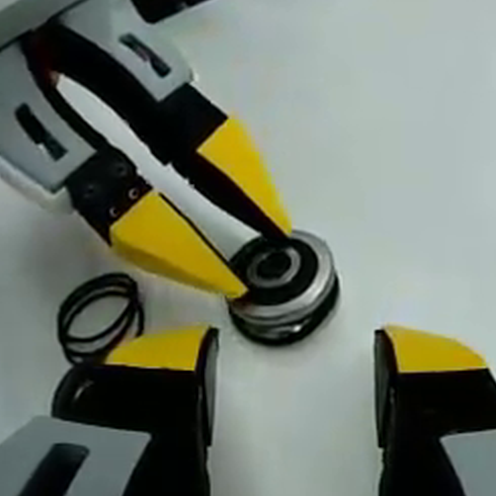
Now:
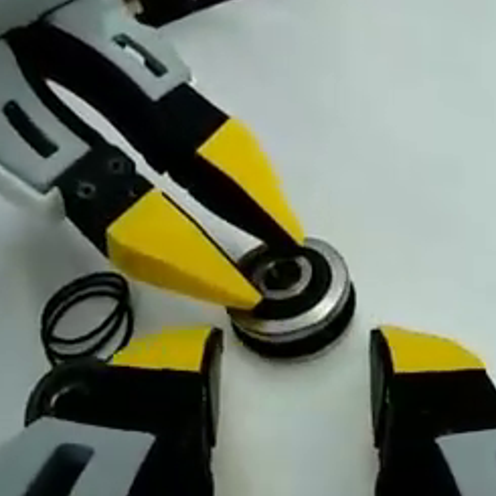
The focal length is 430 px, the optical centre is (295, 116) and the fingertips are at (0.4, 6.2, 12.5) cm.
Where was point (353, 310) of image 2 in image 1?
[337, 295]
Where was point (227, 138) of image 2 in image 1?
[225, 137]
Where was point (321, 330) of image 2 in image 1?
[309, 314]
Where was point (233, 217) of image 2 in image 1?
[232, 210]
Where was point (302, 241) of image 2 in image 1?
[290, 233]
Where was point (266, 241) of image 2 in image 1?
[262, 233]
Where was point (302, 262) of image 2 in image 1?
[291, 252]
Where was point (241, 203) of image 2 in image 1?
[238, 198]
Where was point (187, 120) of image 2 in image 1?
[189, 119]
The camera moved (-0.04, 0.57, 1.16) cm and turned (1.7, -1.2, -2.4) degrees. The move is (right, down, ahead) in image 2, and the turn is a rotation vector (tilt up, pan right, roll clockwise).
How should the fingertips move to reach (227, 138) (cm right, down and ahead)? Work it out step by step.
In image 1: (225, 137)
Lens distortion: small
With the camera's turn undone = (225, 137) rotated by (-1.7, 1.2, 2.4) degrees = (233, 147)
Parallax in y = 147 - 138 = 9 px, too small to triangulate
Estimated depth ≈ 14.4 cm
Right of the camera = (x - centre x) * depth / focal length = (227 - 295) * 14.4 / 430 = -2.3 cm
Down from the camera = (y - centre y) * depth / focal length = (138 - 116) * 14.4 / 430 = 0.7 cm
From the fingertips = (right, down, depth) - fingertips = (-2.3, 0.7, 14.4) - (0.4, 6.2, 12.5) = (-2.7, -5.5, 1.9) cm
Would the fingertips close on that exact spot? no
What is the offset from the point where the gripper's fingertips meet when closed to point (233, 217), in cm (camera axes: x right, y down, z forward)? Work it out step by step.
In image 1: (232, 210)
Lens distortion: small
With the camera's turn undone = (232, 210) rotated by (-1.7, 1.2, 2.4) degrees = (237, 221)
Parallax in x = 237 - 233 = 4 px, too small to triangulate
Estimated depth ≈ 14.4 cm
Right of the camera = (x - centre x) * depth / focal length = (233 - 295) * 14.4 / 430 = -2.1 cm
Down from the camera = (y - centre y) * depth / focal length = (217 - 116) * 14.4 / 430 = 3.4 cm
From the fingertips = (right, down, depth) - fingertips = (-2.1, 3.4, 14.4) - (0.4, 6.2, 12.5) = (-2.5, -2.8, 1.9) cm
Would the fingertips close on that exact spot? no
